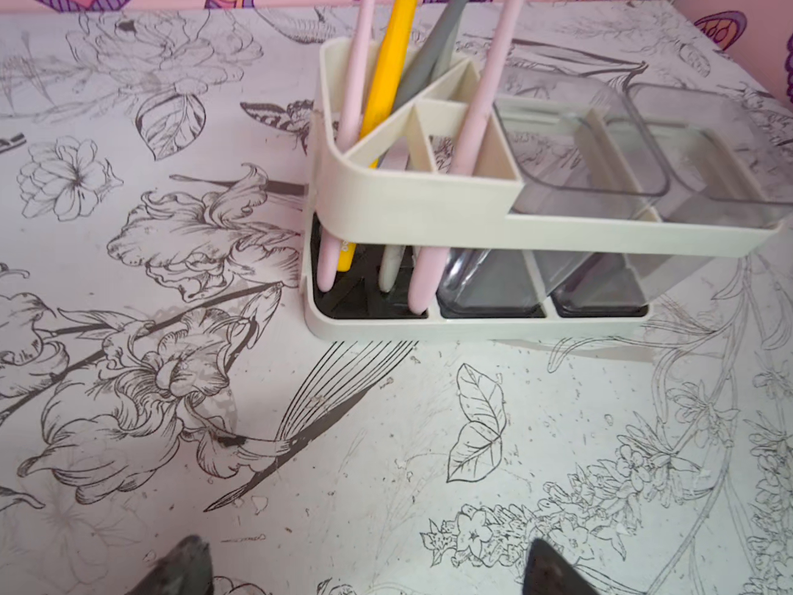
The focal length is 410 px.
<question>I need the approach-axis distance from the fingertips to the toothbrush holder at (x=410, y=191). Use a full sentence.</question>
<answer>In the gripper's forward direction, the gap from the tips to the toothbrush holder at (x=410, y=191) measures 3 in.</answer>
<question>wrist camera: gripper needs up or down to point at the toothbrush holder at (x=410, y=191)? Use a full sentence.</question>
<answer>From the wrist cam's viewpoint, getting the tool on the toothbrush holder at (x=410, y=191) means going up.</answer>
